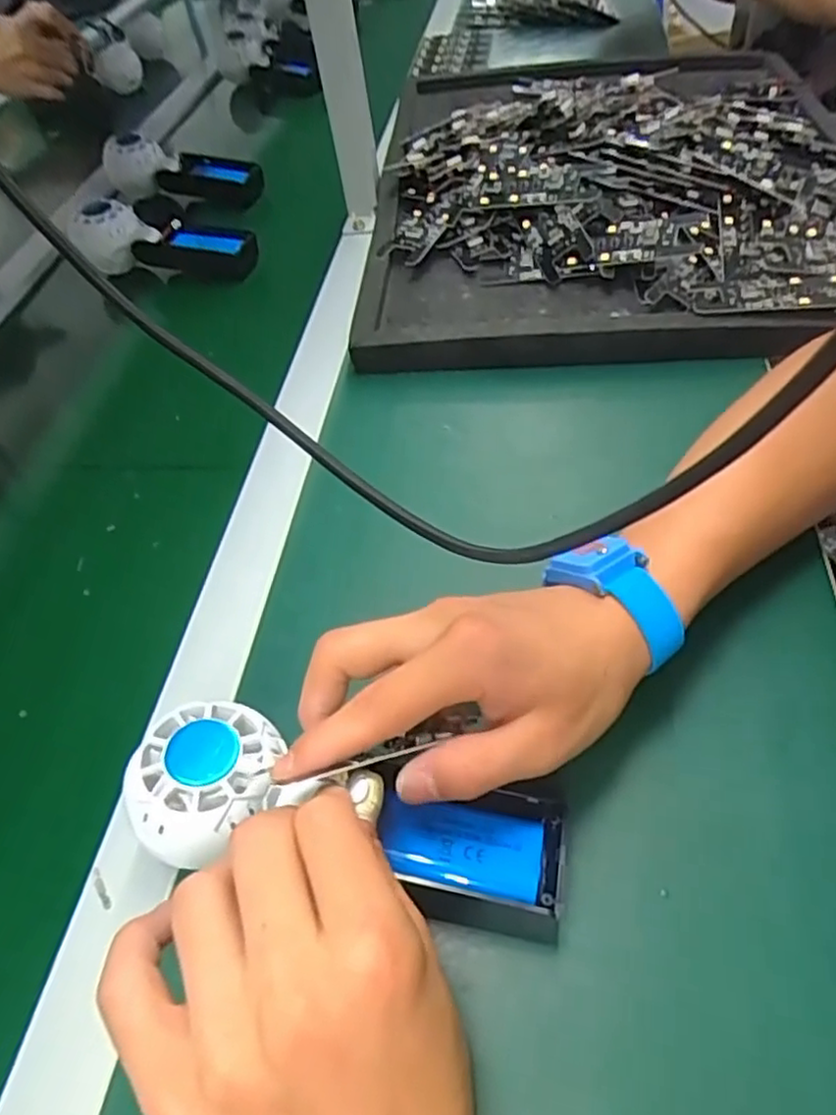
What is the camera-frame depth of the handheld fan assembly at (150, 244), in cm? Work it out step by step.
Edge pixels: (68, 225), (254, 269)
True span across the line of sight ≈ 17.5 cm
Apparent span = √((254 − 68)² + (269 − 225)²) = 191 px
Focal length ≈ 690 px
Depth = focal length × true span ÷ apparent span = 690 × 17.5 ÷ 191 = 63.2 cm
